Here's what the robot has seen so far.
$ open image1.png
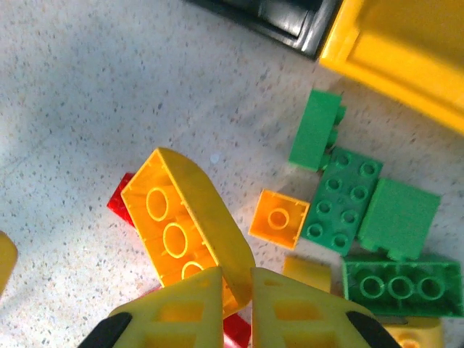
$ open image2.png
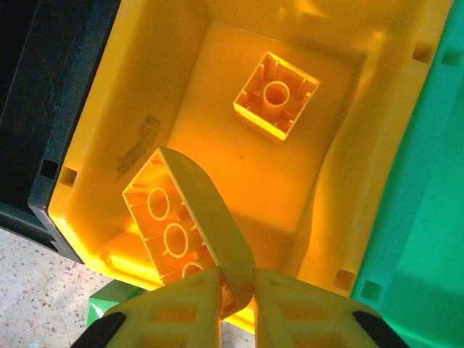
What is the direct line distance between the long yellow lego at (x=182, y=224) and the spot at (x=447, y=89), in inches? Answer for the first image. 6.1in
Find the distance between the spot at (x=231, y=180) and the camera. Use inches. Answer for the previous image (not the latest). 8.5in
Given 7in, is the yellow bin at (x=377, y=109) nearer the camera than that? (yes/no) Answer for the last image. Yes
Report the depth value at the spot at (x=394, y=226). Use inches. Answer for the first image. 6.3in
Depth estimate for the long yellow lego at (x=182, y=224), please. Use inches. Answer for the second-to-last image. 4.2in
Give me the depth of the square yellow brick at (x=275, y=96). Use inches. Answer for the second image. 5.8in
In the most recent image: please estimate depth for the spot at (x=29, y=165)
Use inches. 7.7in
